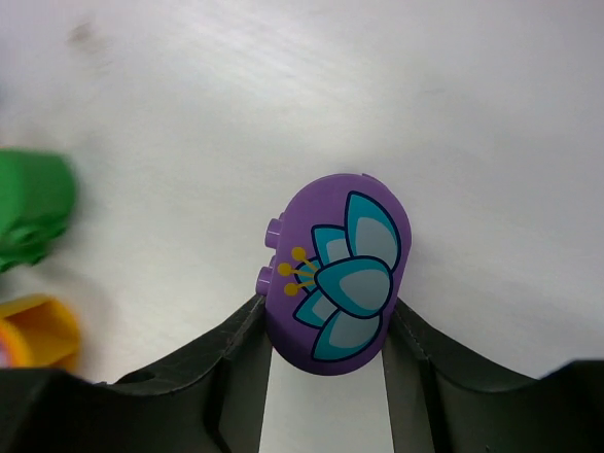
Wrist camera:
(1) How far do I need to slide sideways to line up with the plain yellow lego in cm? Roughly is fine.
Solution: left: 12 centimetres
